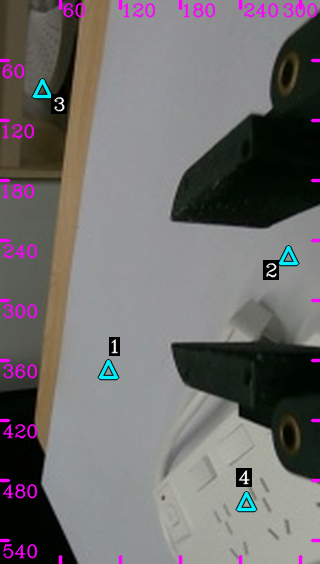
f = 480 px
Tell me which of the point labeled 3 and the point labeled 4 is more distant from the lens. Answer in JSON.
{"result": "point labeled 3"}
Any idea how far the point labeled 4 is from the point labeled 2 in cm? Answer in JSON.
{"result_cm": 13.7}
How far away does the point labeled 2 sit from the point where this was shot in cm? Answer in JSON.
{"result_cm": 24.9}
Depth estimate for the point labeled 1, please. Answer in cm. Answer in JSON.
{"result_cm": 44.5}
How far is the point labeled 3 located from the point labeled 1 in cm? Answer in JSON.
{"result_cm": 154.3}
